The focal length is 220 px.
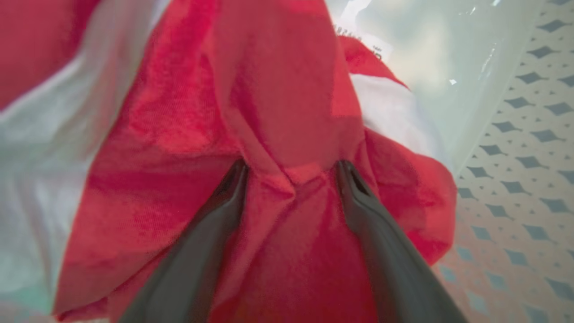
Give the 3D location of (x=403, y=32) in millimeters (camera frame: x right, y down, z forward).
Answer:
(59, -63, 110)

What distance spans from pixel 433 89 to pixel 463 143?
0.116 feet

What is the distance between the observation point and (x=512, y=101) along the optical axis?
105 mm

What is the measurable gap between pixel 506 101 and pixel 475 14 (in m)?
0.05

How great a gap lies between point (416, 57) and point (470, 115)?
0.04 m

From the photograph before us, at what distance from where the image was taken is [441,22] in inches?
4.29

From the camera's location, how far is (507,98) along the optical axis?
4.23 inches

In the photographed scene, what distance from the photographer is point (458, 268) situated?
0.10 meters

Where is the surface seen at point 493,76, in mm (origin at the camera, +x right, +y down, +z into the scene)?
(110, -42, 113)

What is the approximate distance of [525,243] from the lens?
0.09 metres

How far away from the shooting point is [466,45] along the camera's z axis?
0.11 m

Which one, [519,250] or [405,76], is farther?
[405,76]

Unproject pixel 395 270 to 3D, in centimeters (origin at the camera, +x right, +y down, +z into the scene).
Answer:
(3.0, 3.2, 6.0)

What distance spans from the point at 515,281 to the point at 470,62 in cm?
10.6

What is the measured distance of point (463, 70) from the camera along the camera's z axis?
115 mm

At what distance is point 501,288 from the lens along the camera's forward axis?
8.7 centimetres

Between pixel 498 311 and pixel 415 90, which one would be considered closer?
pixel 498 311

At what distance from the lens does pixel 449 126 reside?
12.2 centimetres

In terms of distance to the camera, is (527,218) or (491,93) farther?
(491,93)

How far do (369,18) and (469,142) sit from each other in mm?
87
